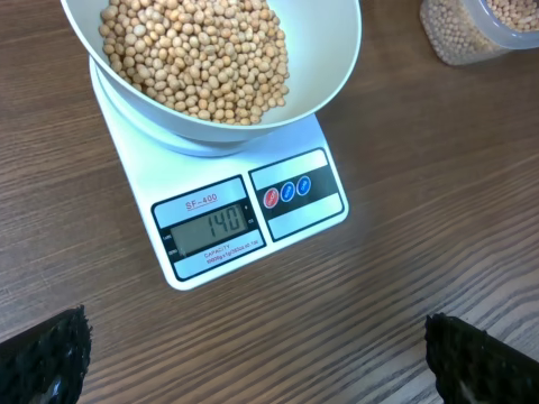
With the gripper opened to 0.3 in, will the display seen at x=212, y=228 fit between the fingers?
no

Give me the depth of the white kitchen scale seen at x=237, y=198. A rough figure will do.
10 in

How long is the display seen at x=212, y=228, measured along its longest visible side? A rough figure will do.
2 in

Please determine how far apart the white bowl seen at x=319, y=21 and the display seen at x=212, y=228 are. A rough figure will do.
6 in

